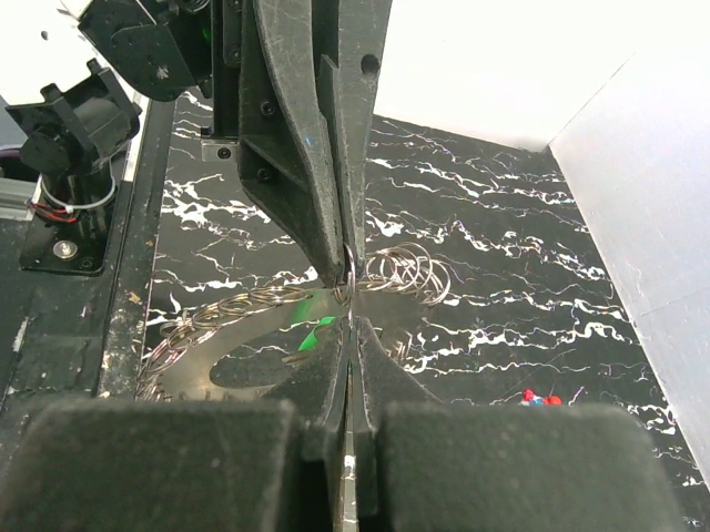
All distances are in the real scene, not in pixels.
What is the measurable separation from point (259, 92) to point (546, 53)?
2.339ft

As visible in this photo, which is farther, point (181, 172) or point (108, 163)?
point (181, 172)

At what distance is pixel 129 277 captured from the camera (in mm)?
450

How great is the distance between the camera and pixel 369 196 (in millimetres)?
620

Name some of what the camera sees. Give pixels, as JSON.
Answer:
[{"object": "toothed grey metal keyring", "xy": [406, 270]}]

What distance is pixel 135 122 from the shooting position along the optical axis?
0.399 m

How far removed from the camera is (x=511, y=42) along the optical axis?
692 millimetres

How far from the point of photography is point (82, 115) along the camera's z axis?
1.150 ft

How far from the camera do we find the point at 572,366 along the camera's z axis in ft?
1.955

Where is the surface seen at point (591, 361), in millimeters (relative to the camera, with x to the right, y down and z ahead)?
(336, 130, 614)

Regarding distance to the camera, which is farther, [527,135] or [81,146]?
[527,135]

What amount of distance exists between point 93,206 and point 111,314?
0.376 ft

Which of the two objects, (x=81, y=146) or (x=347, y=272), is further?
(x=81, y=146)

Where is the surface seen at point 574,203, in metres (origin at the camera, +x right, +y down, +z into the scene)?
(0.409, -0.126, 0.809)

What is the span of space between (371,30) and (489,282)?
507 millimetres

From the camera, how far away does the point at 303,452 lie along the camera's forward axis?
0.148ft

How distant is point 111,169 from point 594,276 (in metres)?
0.721

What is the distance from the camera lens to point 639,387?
2.043ft
